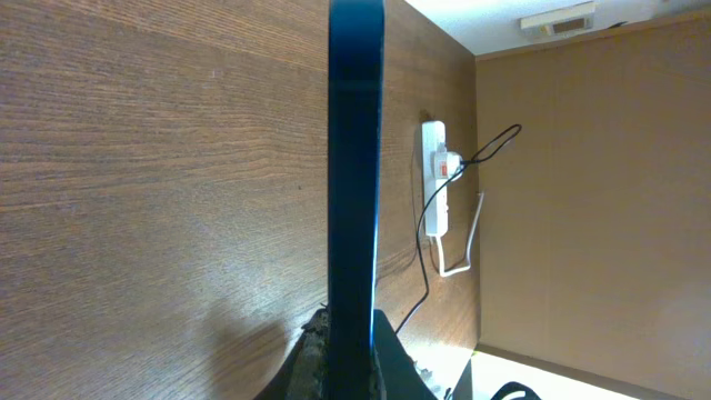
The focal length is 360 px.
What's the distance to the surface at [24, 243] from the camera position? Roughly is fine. 19 centimetres.
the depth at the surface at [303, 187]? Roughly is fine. 37 centimetres.
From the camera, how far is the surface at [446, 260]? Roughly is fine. 76 centimetres.
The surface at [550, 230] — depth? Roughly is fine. 90 centimetres.
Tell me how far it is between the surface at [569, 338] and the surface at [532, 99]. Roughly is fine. 61 centimetres.
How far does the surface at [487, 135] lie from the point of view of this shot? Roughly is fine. 96 centimetres.
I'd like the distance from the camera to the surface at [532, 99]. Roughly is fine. 89 centimetres.
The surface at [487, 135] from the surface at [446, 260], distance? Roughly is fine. 40 centimetres.
